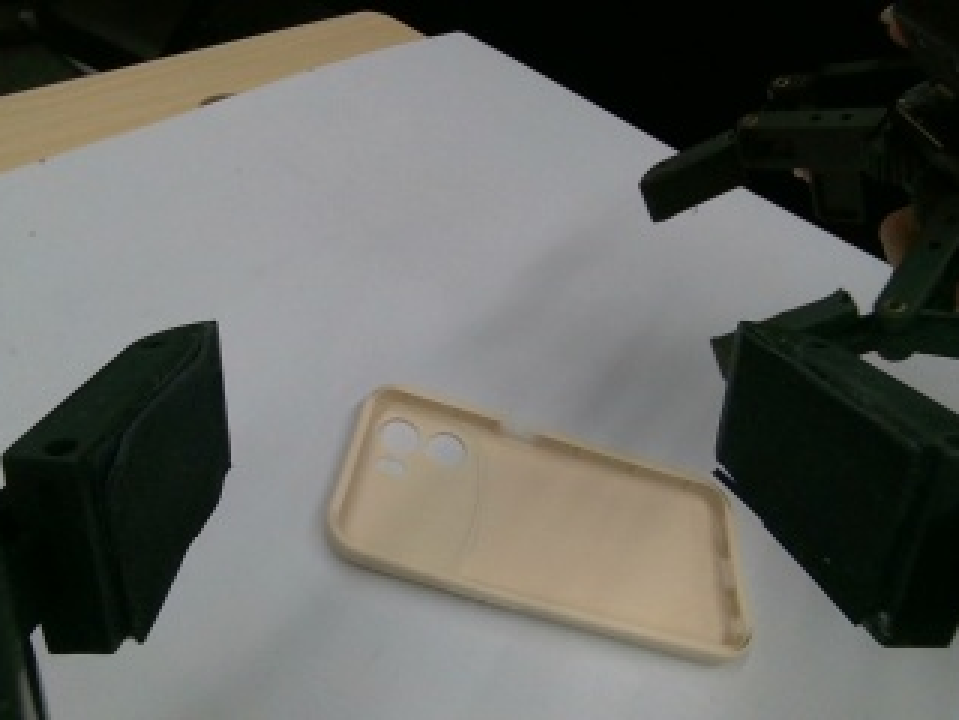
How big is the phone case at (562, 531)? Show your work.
Actual span: about 17.1 cm
Edges: (344, 465), (740, 585)
Span in pixels = sqrt((740 - 344)^2 + (585 - 465)^2) = 414 px
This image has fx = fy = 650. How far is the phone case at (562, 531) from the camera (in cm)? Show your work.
Distance from the camera = focal length * actual span / span in pixels = 650 * 17.1 / 414 = 26.8 cm
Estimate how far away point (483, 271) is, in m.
0.37
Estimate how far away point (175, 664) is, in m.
0.20
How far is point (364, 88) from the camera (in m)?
0.47
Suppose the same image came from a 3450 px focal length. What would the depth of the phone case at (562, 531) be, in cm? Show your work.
Distance from the camera = focal length * actual span / span in pixels = 3450 * 17.1 / 414 = 142.5 cm
